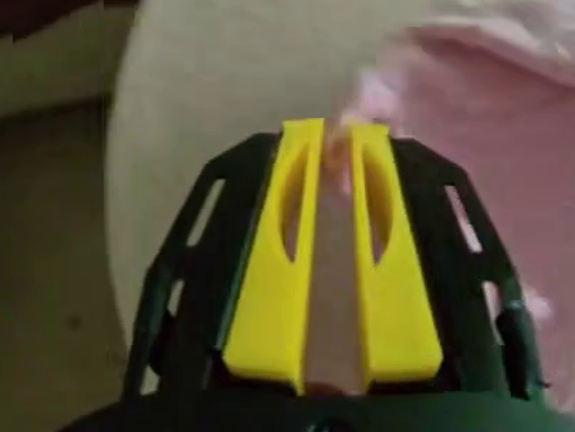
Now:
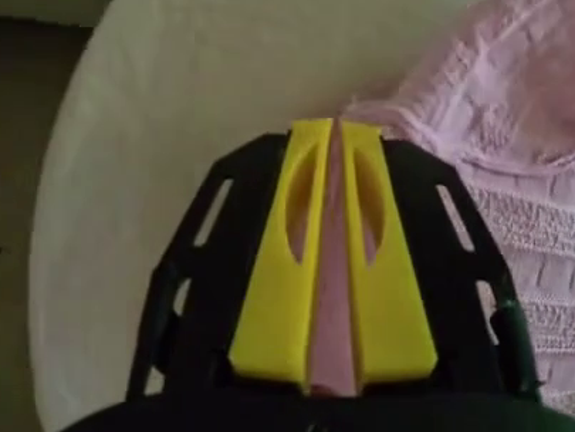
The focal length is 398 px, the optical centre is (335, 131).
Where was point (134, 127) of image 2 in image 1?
[169, 206]
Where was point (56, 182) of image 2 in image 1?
[124, 270]
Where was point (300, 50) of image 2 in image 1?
[280, 96]
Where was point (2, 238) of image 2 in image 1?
[76, 313]
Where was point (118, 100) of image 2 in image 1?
[149, 189]
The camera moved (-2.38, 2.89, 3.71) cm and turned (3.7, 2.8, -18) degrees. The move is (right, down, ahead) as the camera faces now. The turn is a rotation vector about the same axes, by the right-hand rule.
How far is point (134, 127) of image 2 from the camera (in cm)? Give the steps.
In image 1: (169, 206)
Lens distortion: too large to triangulate
Depth by eye ≈ 20.0 cm
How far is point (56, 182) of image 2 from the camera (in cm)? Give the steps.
In image 1: (124, 270)
Lens distortion: too large to triangulate
Depth by eye ≈ 18.2 cm
